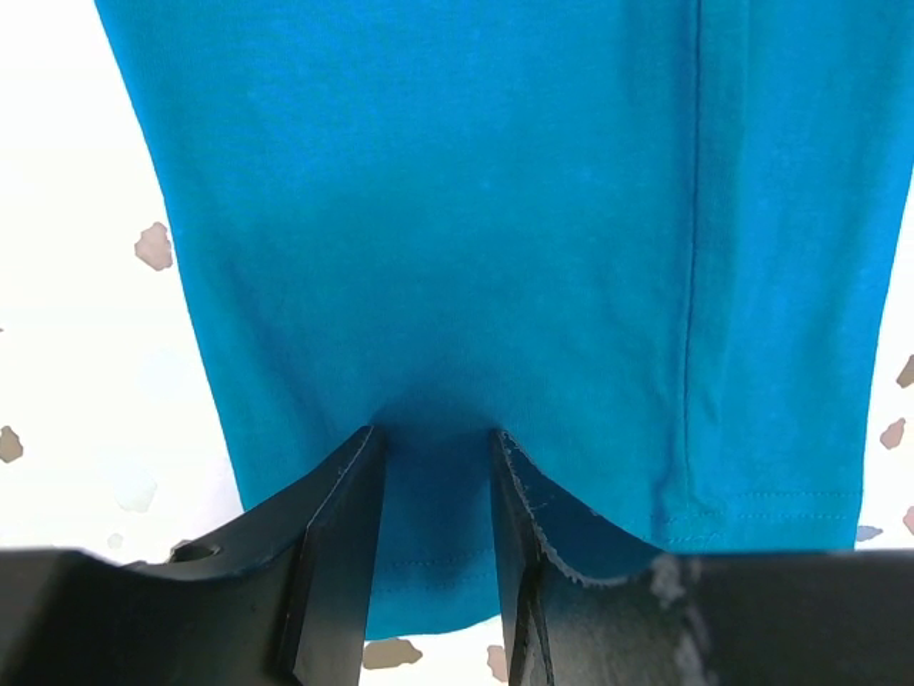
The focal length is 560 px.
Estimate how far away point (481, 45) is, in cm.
12.5
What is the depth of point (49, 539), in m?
0.149
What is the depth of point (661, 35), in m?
0.128
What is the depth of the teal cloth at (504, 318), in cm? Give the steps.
Physical size ≈ 18.3 cm
Endpoints: (192, 318), (879, 318)
Size in the image = 879 − 192 = 687 px
Distance from the camera = focal length × physical size ÷ size in the image = 560 × 18.3 ÷ 687 = 14.9 cm
